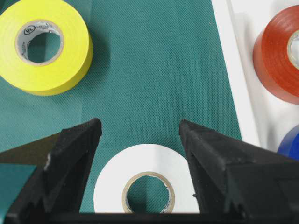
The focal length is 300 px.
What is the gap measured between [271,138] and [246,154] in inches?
5.89

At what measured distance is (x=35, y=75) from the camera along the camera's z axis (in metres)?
0.225

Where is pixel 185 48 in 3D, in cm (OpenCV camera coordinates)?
(3.1, -5.5, 24.8)

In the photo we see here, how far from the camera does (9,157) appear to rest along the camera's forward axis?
92 millimetres

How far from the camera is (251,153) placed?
99mm

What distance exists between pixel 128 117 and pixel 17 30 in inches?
4.22

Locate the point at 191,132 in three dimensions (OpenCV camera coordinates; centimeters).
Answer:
(1.9, 0.7, 13.6)

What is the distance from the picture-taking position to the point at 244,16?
24.9cm

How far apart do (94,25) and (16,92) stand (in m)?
0.083

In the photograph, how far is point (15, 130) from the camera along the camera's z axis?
23.7 cm

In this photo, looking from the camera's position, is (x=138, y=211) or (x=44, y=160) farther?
(x=138, y=211)

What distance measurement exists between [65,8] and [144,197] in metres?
0.157

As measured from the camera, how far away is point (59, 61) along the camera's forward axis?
8.93 inches

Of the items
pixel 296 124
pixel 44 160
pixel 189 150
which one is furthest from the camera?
pixel 296 124

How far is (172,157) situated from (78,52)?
4.12 inches

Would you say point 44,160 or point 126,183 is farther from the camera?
point 126,183

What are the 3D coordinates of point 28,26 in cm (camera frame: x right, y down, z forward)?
(-9.1, -6.9, 23.1)

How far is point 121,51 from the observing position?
248 mm

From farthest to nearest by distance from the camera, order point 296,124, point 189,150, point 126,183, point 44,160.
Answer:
point 296,124 > point 126,183 > point 189,150 > point 44,160

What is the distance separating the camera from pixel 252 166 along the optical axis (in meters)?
0.088

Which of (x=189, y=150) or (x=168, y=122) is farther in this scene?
(x=168, y=122)

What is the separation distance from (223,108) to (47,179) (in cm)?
17.6

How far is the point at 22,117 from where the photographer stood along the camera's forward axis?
9.40 inches
